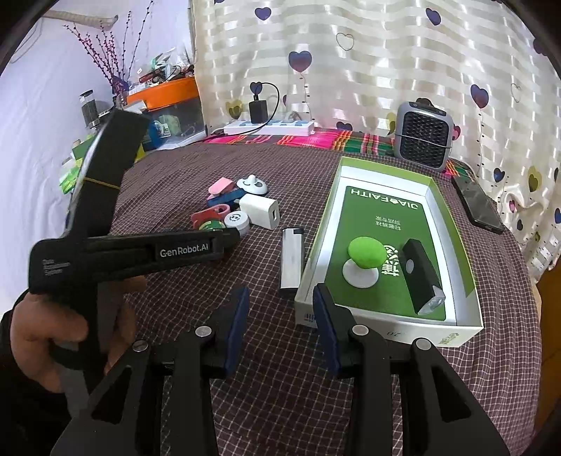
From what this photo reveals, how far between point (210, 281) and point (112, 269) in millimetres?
115

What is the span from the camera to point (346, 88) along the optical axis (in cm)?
44.3

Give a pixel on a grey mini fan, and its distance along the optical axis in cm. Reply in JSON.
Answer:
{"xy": [423, 139], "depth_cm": 30.3}

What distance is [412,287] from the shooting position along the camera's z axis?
0.507 ft

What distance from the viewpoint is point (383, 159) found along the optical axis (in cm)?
36.6

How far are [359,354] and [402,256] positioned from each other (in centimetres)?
14.6

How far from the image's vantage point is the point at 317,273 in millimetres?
184

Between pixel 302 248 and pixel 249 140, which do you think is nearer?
pixel 302 248

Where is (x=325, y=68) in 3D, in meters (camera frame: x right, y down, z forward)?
(0.118, -0.423, 0.417)

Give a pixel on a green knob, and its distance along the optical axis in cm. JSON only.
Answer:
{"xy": [365, 253], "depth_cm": 15.9}

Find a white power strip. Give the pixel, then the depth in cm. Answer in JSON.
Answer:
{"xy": [270, 128], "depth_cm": 51.3}

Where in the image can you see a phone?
[477,203]

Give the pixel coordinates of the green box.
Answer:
[466, 330]

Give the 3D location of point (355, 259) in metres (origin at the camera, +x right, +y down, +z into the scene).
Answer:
(0.058, 0.018, 0.156)

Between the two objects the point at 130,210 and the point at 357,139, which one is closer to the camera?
the point at 130,210

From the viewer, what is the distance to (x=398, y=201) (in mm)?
261

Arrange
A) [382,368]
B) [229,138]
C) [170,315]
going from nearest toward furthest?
[382,368] → [170,315] → [229,138]

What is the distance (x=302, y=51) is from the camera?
39.9 cm

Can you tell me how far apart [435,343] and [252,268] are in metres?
0.172

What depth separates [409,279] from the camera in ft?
0.531

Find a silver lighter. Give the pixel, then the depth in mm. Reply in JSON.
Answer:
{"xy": [293, 256], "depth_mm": 195}

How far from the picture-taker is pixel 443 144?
0.285 meters

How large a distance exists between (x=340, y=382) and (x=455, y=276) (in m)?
0.143
